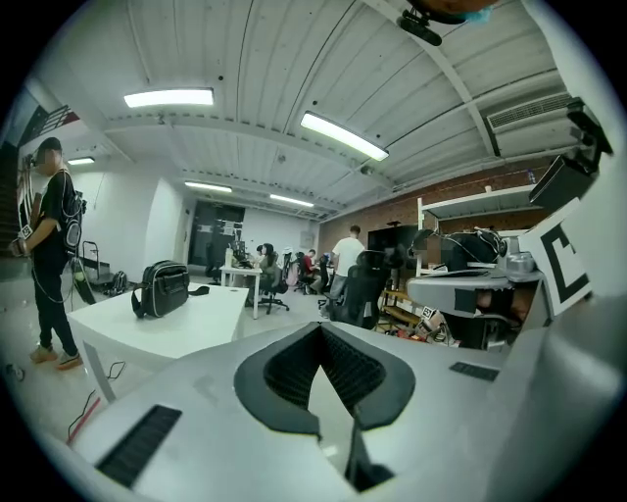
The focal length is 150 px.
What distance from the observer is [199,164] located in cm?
256.4

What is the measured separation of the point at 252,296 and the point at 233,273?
34.10 inches

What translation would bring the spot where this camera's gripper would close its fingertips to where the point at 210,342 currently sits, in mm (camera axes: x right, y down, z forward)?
(-300, 188, 205)

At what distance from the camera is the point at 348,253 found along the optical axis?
2240mm

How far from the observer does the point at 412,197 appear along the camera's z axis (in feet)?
8.192

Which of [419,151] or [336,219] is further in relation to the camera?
[336,219]

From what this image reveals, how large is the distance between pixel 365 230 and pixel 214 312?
3635mm

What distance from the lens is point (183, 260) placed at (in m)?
3.860

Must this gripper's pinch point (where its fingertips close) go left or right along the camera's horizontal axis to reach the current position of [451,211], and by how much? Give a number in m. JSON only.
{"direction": "right", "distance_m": 1.847}

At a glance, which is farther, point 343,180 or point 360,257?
point 343,180

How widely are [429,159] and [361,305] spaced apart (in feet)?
8.599

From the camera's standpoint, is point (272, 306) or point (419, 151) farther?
point (272, 306)

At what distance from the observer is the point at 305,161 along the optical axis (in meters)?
2.611

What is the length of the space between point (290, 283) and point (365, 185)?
9.076ft

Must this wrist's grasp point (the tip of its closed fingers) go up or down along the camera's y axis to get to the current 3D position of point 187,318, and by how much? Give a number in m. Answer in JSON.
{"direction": "down", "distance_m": 0.173}

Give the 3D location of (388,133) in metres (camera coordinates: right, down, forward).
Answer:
(1.019, -1.732, 1.650)

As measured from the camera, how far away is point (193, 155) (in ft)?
7.252

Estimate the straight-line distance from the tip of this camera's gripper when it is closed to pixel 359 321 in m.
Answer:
1.432

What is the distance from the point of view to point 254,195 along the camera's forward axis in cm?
420.8

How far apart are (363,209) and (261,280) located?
3087 mm

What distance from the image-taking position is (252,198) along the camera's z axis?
4.202 meters

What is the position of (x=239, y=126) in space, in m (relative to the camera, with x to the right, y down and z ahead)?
(-1.130, -1.853, 1.601)

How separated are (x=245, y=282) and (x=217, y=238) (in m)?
3.028

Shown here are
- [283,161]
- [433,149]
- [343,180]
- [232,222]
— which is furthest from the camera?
[232,222]

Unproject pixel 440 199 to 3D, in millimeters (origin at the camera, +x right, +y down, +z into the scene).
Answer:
(2073, -926, 1983)

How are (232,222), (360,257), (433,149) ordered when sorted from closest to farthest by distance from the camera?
(360,257) < (433,149) < (232,222)

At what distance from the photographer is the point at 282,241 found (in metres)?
5.171
